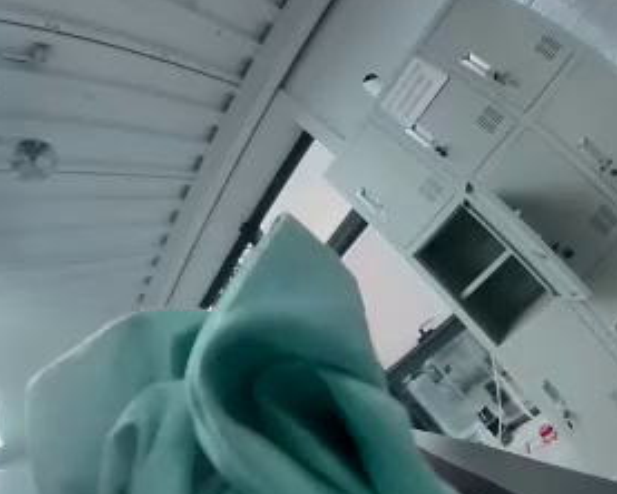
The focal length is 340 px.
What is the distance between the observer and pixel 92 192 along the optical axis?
1.832m

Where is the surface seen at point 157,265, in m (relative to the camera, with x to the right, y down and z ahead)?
(-1.276, 0.155, 2.699)

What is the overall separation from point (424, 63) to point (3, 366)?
3408 mm

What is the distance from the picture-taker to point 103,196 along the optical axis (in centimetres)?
191.3

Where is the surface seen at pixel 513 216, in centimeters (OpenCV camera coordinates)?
(49.8, -7.6, 74.8)

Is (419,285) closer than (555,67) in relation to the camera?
No

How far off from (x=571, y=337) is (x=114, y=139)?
7.346 feet

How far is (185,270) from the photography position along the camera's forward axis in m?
2.634

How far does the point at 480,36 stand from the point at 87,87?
1.697 m

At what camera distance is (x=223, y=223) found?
2501 mm

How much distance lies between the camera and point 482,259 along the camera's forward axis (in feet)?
4.475

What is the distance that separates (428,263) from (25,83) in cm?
188.1

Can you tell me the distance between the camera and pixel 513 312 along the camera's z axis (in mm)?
1292

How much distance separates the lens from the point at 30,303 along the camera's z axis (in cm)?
201.0

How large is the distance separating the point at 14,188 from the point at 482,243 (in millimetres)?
2332

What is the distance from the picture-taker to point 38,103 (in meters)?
1.277

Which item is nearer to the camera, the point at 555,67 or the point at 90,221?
the point at 555,67

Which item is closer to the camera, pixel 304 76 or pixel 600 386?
pixel 600 386

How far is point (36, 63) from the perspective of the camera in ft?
3.768

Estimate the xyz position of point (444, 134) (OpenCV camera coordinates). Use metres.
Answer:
(0.443, -0.370, 1.034)

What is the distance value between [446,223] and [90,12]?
5.605 ft
